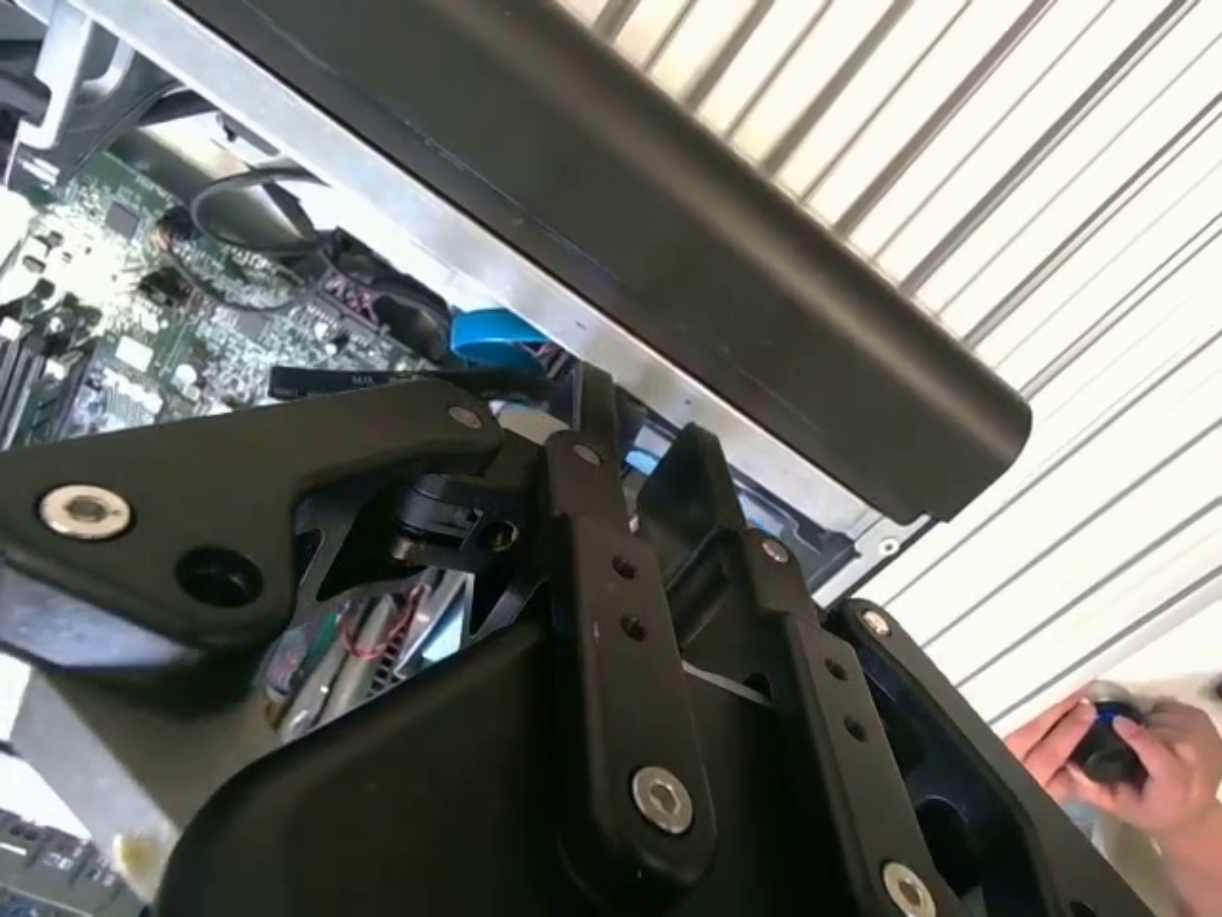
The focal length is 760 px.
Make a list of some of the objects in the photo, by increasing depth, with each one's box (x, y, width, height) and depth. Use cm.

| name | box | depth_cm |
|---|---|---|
| blue plastic part | [451, 308, 99, 65] | 17.2 |
| black cable | [61, 86, 128, 88] | 17.7 |
| black cable | [189, 166, 138, 90] | 20.6 |
| black cable | [155, 208, 172, 105] | 28.2 |
| black cable | [319, 229, 137, 136] | 31.7 |
| green circuit board | [11, 155, 411, 288] | 32.4 |

